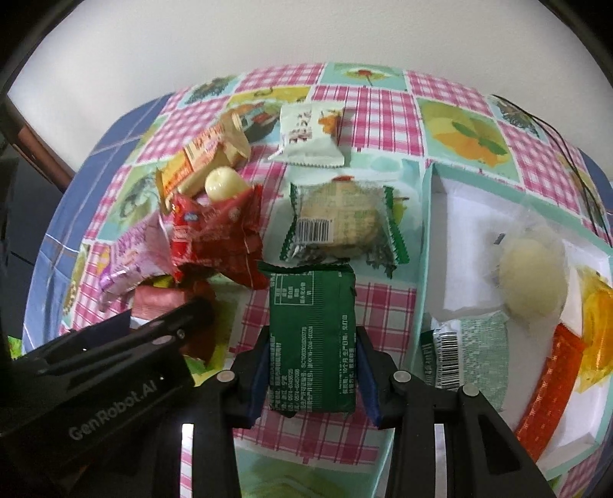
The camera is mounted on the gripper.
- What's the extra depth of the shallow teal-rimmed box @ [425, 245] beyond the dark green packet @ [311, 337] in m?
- 0.027 m.
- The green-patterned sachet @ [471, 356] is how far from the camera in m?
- 0.101 m.
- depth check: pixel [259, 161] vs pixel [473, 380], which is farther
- Pixel [259, 161].
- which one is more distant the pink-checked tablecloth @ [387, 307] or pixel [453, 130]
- Pixel [453, 130].
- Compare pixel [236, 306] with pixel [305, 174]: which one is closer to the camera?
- Pixel [236, 306].
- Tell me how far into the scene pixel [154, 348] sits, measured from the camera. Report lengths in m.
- 0.062 m.
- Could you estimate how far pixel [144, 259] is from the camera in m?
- 0.146 m.
